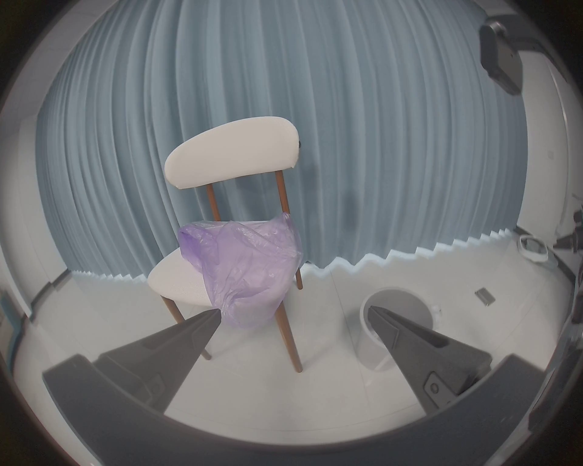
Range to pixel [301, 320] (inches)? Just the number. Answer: 25.6
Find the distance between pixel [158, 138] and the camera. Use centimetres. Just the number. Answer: 52.5
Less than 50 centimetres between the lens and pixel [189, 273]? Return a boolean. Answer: True
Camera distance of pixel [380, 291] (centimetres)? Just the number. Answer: 45.2
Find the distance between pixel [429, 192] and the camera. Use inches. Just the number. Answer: 26.6
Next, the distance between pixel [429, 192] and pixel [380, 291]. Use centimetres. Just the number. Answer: 66.9
